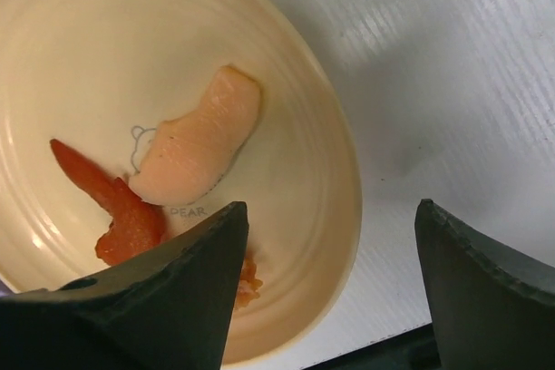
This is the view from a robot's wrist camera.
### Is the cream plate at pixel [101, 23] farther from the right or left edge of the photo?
right

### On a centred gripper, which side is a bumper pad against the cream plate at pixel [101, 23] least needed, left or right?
right

